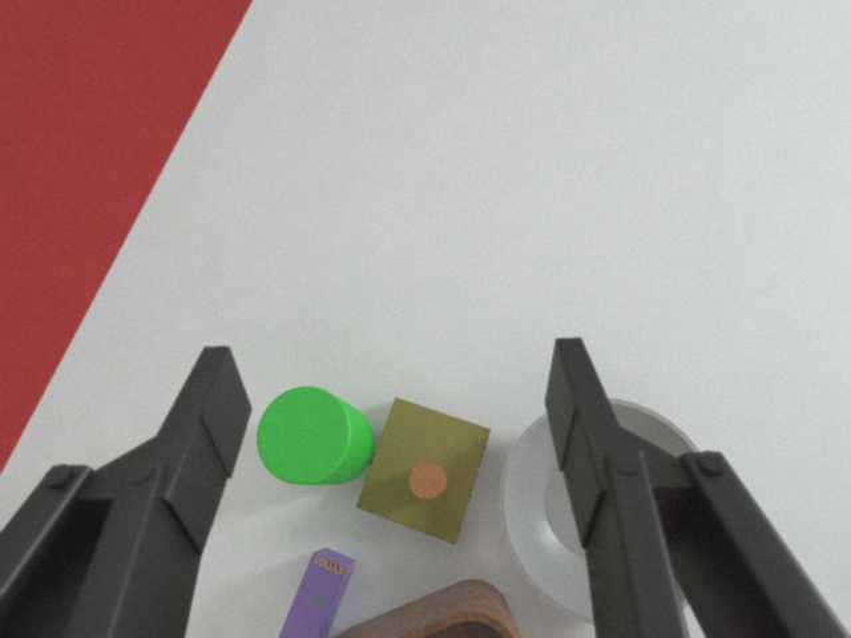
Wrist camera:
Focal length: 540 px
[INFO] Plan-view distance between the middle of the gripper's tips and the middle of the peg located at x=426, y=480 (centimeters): 2.6
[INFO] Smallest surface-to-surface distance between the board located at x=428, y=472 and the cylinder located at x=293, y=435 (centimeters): 0.3
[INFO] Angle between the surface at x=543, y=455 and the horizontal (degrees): 43
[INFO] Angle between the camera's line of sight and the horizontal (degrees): 72
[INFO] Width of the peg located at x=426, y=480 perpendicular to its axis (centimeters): 2.1
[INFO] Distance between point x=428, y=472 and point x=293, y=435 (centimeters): 8.2
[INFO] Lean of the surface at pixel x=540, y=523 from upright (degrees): 56
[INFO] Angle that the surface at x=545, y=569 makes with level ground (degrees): 53
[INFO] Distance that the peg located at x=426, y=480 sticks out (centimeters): 2.6
